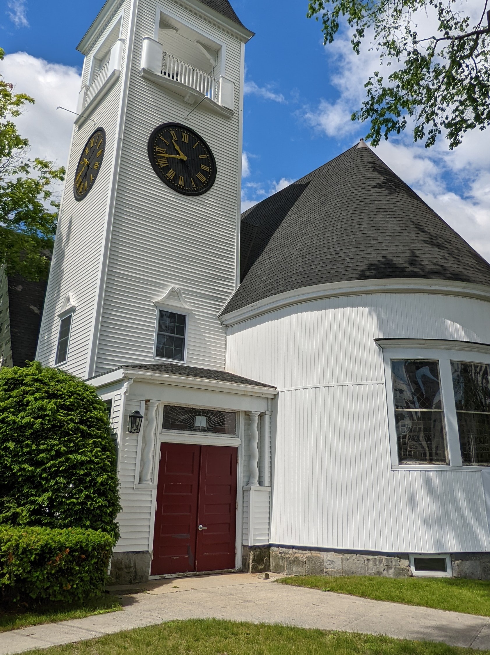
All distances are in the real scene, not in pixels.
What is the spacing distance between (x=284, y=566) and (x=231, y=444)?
3.06 metres

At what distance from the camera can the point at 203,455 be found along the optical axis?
1221 centimetres

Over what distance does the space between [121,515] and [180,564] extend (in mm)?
2093

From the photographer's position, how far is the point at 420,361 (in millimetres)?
11831

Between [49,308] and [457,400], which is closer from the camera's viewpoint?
[457,400]

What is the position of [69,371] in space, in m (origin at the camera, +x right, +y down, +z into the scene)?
(-4.81, 1.23, 14.12)

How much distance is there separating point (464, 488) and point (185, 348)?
311 inches

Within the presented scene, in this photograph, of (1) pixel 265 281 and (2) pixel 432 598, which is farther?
(1) pixel 265 281

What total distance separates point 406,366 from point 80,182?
11.8 m

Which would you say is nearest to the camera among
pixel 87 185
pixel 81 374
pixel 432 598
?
pixel 432 598

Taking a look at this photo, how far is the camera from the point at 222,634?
649 centimetres

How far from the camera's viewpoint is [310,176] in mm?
19129

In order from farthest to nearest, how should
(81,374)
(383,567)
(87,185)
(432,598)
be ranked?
(87,185)
(81,374)
(383,567)
(432,598)

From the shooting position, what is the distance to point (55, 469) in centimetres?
898

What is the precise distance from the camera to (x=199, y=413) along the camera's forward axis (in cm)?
1239

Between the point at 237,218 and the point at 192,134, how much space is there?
3.02m

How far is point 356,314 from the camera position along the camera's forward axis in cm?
1235

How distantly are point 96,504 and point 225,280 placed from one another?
8843 millimetres

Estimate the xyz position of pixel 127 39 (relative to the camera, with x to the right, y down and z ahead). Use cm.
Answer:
(-360, -882, 1637)

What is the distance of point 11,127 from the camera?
69.0 feet

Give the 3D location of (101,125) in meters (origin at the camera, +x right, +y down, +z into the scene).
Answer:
(-4.60, -6.44, 16.90)

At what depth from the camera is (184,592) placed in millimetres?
9493
